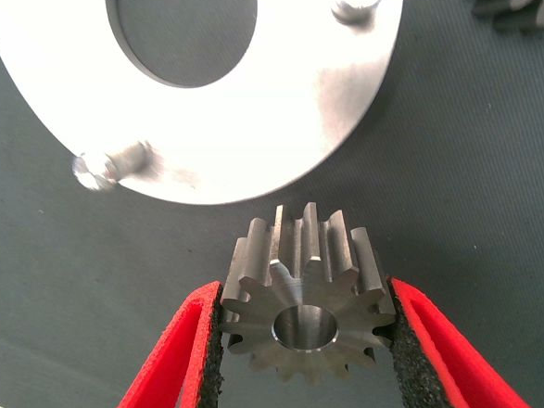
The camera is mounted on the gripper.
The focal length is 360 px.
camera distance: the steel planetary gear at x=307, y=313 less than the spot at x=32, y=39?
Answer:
yes
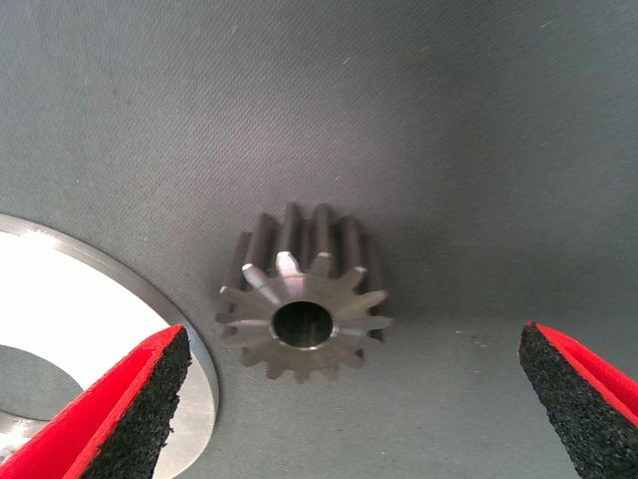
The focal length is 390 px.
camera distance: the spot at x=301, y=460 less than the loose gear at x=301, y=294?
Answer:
no
